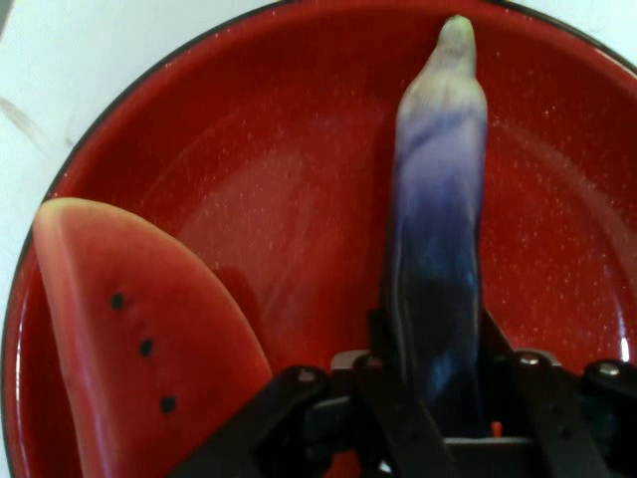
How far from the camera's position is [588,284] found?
215 millimetres

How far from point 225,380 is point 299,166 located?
8.8 centimetres

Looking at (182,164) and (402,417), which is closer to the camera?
(402,417)

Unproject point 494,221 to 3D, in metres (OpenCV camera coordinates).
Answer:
(0.065, -0.006, 0.223)

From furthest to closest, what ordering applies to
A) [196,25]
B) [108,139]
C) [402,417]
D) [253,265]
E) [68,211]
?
[196,25], [253,265], [108,139], [68,211], [402,417]

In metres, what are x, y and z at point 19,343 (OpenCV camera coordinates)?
(-0.099, 0.035, 0.202)

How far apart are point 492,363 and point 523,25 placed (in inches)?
4.69

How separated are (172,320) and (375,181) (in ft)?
0.311

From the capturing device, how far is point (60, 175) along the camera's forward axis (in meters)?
0.208

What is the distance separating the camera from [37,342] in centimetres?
20.5

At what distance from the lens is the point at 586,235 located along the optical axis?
0.217m

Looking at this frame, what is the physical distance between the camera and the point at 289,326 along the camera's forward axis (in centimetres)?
22.5

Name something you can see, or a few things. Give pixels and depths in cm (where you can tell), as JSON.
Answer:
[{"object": "eggplant", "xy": [438, 198]}, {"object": "red plate", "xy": [298, 148], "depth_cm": 23.5}, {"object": "watermelon slice", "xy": [130, 329], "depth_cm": 16.7}]

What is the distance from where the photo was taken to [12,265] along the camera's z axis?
0.806 ft

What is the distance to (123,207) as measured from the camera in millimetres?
225

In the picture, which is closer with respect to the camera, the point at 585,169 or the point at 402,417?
the point at 402,417

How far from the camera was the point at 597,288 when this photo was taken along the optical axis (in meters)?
0.215
